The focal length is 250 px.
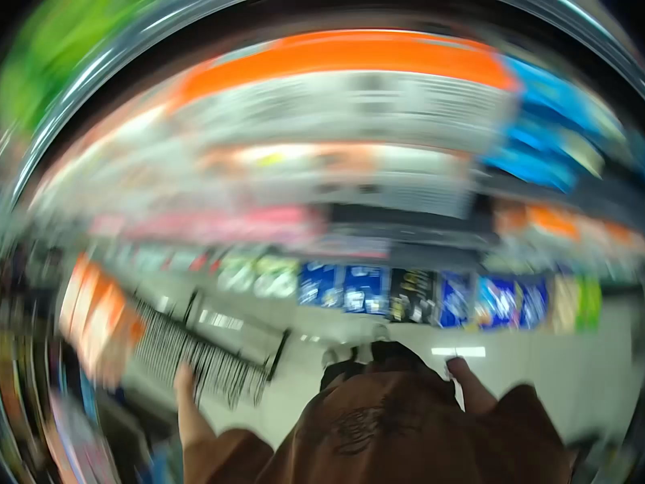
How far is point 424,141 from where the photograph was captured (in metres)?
0.20

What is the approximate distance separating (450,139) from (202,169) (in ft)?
0.91

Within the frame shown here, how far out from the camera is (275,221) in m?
0.50

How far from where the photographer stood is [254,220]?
49.9 centimetres

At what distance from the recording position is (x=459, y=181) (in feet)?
0.79

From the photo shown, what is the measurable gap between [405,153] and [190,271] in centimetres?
171.5

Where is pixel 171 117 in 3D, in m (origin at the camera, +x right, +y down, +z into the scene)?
(-0.143, -0.121, 0.182)

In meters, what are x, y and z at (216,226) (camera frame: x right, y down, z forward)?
(-0.246, -0.039, 0.541)

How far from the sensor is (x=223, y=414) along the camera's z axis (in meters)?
0.73

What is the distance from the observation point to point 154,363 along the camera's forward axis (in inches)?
31.45

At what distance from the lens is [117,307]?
0.60 meters

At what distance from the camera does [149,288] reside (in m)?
1.50

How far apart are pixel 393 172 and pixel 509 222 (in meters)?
0.42

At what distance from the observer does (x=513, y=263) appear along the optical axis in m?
0.67

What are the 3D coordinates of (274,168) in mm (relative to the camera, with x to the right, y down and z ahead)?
(-54, -85, 273)
